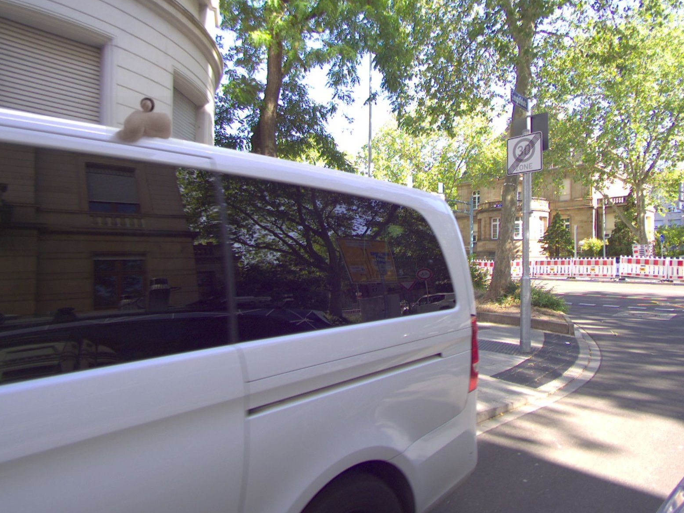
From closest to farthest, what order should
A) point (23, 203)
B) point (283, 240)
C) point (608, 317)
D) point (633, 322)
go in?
point (23, 203)
point (283, 240)
point (633, 322)
point (608, 317)

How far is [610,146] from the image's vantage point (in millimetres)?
32446

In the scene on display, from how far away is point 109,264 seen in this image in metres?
1.15

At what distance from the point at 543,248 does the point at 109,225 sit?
162 ft

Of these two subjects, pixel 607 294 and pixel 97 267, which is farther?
pixel 607 294

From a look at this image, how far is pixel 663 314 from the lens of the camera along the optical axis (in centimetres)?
1070

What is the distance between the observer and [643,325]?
9.28 metres

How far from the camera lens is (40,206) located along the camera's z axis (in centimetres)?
104

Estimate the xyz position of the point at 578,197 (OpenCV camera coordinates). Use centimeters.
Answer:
(2470, -588, 4449)

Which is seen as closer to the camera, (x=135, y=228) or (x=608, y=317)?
(x=135, y=228)

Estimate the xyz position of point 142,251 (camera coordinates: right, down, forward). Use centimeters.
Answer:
(-54, -2, 121)

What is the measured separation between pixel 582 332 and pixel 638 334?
100cm

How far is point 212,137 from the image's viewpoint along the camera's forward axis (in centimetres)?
141

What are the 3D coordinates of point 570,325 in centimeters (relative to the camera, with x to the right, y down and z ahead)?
(455, 132, 853)

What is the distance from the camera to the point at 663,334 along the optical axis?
816cm

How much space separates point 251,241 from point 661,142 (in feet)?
114

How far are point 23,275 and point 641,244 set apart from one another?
1526 inches

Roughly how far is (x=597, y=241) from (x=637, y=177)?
10351 millimetres

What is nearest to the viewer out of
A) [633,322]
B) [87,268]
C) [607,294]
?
[87,268]

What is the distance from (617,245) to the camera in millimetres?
37129

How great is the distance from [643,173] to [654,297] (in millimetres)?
24361

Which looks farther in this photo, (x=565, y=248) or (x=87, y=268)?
(x=565, y=248)

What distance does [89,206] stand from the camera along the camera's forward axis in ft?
3.87
